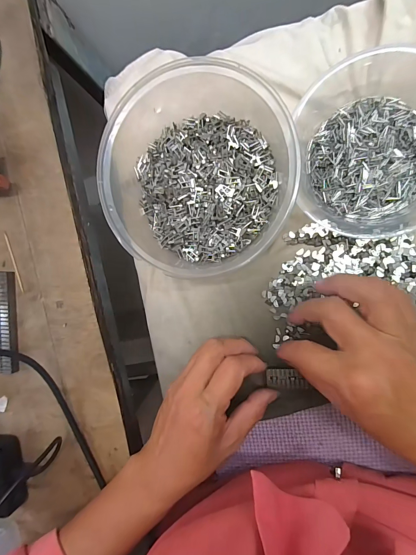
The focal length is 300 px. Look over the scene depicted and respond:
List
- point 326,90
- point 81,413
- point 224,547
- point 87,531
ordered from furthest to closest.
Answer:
point 81,413, point 326,90, point 87,531, point 224,547

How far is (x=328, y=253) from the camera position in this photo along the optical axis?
254 millimetres

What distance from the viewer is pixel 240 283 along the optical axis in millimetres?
272

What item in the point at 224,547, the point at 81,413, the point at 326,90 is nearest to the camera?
the point at 224,547

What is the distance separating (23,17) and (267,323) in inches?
13.58

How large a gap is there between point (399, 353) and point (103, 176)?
0.23 meters

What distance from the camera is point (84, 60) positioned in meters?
0.35

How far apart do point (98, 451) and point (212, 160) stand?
0.28 meters

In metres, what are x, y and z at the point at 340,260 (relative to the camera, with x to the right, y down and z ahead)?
(0.110, -0.014, 0.251)

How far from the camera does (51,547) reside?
227 millimetres

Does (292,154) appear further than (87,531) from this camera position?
No

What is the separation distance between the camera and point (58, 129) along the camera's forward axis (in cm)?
28.3

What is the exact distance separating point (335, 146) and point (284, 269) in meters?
0.10

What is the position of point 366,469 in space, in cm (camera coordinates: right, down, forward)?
(13.6, 16.4, 25.1)

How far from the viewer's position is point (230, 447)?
0.23 metres

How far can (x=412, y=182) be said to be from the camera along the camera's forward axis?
225 mm

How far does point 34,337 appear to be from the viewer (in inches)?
11.47

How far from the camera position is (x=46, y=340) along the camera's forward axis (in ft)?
0.94

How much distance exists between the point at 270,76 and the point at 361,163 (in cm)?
11.1

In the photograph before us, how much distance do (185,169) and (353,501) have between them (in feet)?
0.87

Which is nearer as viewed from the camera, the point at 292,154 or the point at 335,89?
the point at 292,154

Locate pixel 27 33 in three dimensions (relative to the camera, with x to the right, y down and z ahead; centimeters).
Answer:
(-16.0, -21.4, 27.6)

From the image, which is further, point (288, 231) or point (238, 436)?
point (288, 231)
